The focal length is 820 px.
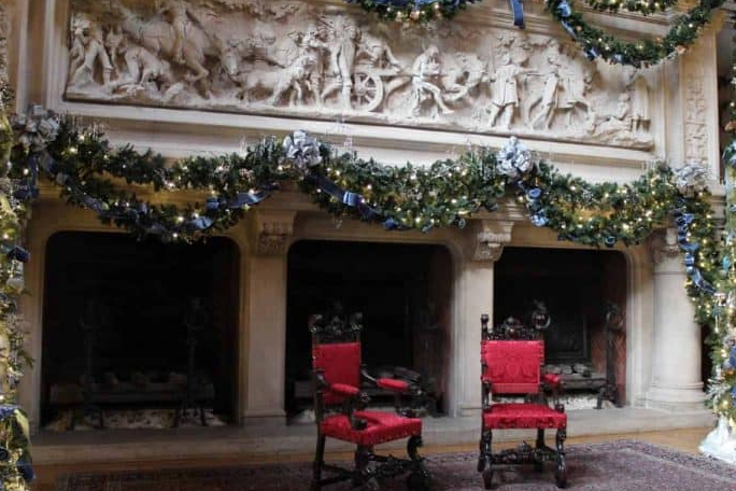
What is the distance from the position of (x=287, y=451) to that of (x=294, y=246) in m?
2.22

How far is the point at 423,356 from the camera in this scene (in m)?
8.18

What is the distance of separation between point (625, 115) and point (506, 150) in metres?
1.93

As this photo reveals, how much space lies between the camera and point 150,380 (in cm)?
743

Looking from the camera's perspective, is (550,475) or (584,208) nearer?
(550,475)

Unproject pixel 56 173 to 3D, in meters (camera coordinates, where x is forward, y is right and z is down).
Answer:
(5.86, -2.21, -0.51)

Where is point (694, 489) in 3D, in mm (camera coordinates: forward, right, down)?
(5518, 2199, 1639)

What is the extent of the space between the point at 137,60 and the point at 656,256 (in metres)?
5.34

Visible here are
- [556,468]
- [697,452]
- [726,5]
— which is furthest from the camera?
[726,5]

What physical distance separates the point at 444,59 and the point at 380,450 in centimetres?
361

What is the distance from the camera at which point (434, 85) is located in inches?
296

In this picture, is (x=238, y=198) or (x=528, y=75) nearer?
(x=238, y=198)

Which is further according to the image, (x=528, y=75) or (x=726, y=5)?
(x=726, y=5)

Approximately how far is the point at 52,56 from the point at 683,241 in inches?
235

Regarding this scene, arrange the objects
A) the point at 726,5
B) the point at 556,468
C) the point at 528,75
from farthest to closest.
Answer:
the point at 726,5
the point at 528,75
the point at 556,468

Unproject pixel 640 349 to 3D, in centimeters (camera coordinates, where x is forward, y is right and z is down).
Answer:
(838, 280, 107)

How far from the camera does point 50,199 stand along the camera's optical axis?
6.40m

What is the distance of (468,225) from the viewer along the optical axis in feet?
24.9

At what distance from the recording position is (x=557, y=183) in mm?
7336

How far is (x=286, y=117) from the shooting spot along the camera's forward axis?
7.04 metres

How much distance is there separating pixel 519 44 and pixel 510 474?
13.6 ft

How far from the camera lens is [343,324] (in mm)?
5764

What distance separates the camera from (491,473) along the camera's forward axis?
5491mm
